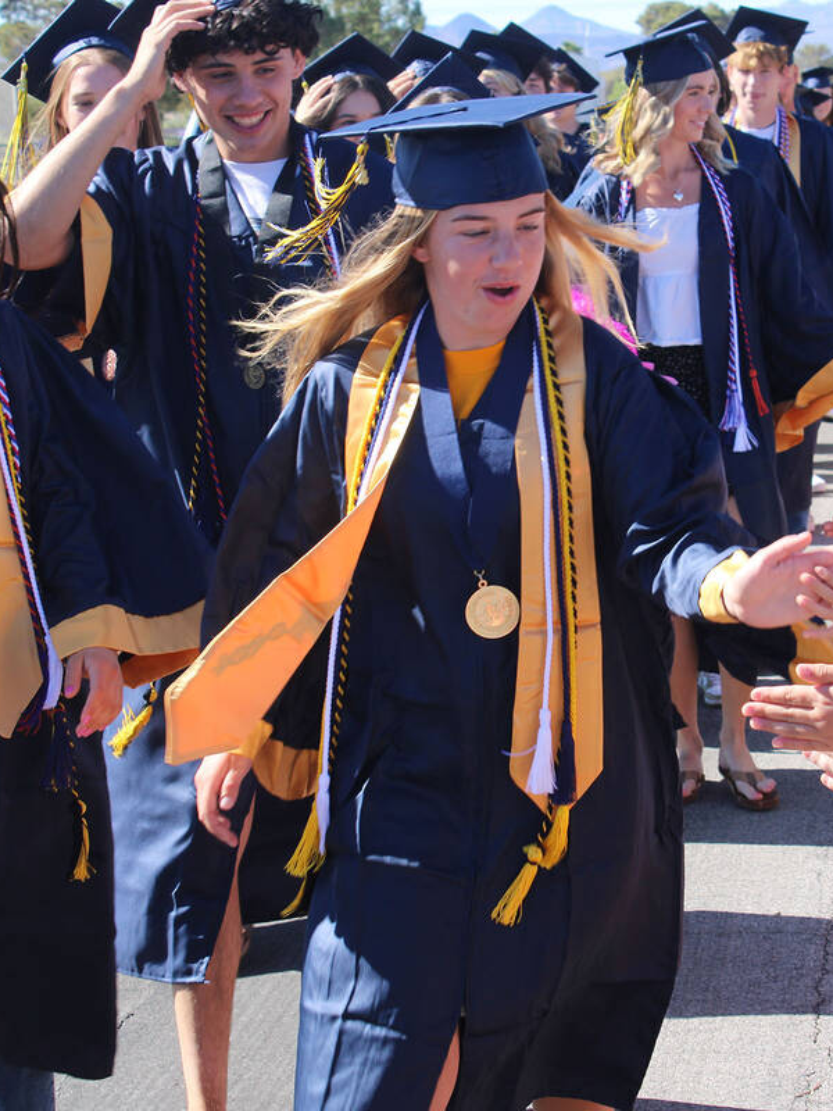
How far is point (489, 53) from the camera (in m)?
8.359
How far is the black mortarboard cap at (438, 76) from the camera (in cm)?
421.5
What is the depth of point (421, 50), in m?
6.984
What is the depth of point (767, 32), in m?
7.309
